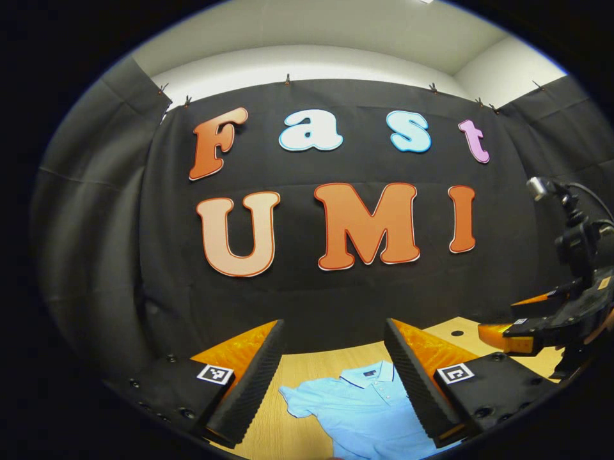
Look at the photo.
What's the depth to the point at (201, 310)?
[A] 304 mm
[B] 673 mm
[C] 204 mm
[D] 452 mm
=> B
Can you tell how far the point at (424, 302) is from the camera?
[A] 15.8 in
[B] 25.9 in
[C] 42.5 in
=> B
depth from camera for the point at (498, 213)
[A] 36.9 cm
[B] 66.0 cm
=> B
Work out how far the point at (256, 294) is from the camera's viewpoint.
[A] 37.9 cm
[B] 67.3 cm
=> B
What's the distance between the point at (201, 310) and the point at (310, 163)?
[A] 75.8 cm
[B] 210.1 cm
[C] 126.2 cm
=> A
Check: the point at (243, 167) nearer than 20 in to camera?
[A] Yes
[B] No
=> B
